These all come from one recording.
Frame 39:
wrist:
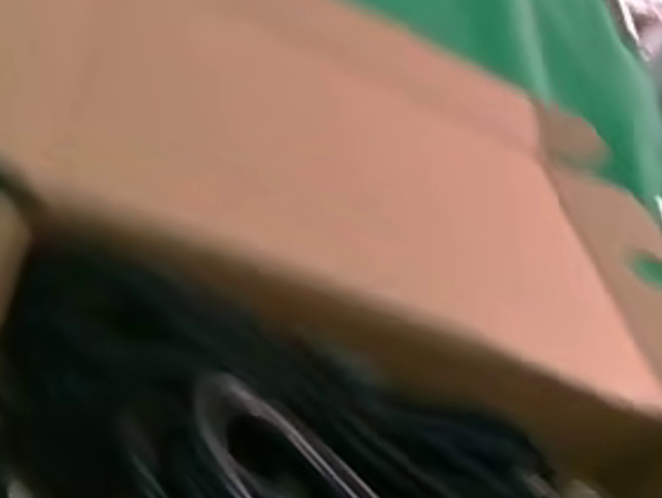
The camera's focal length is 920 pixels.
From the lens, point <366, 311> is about 284 millimeters away.
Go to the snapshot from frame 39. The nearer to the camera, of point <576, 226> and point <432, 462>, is point <432, 462>.
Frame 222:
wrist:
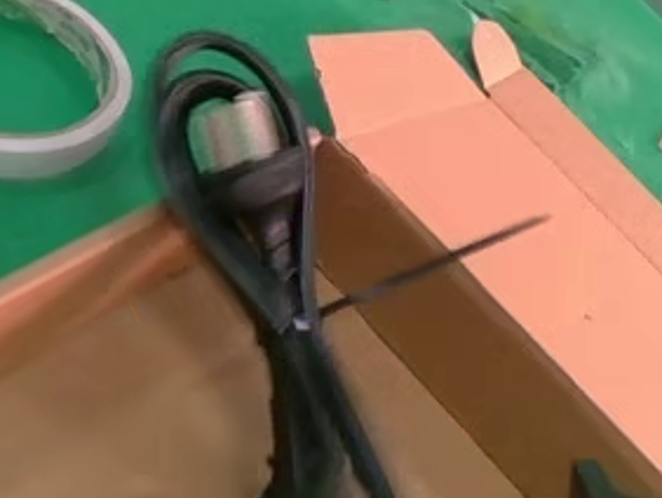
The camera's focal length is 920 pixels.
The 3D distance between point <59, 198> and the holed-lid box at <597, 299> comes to 231 millimeters.
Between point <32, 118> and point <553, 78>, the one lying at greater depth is point <553, 78>.
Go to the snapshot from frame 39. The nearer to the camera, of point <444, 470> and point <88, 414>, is point <88, 414>.
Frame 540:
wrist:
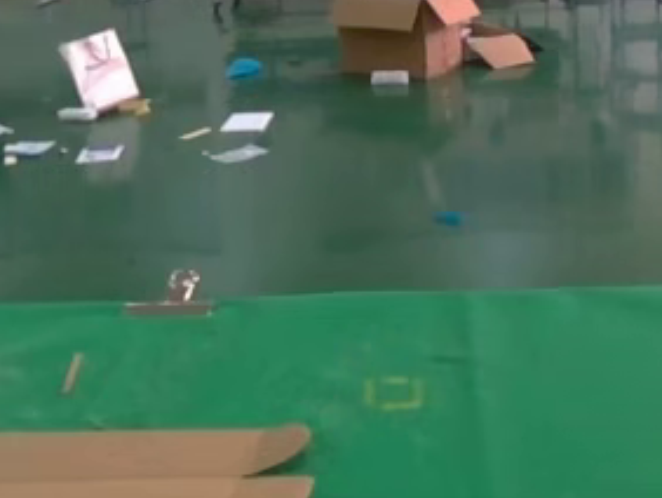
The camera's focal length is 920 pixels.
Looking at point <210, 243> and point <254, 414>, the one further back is point <210, 243>.
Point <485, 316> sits 736 millimeters from the camera.
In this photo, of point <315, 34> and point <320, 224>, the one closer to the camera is point <320, 224>.
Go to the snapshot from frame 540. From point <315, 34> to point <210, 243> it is 3019 millimeters.
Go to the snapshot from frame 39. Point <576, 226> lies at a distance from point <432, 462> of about 156 millimeters.
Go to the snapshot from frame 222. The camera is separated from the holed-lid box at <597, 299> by 410 millimeters.
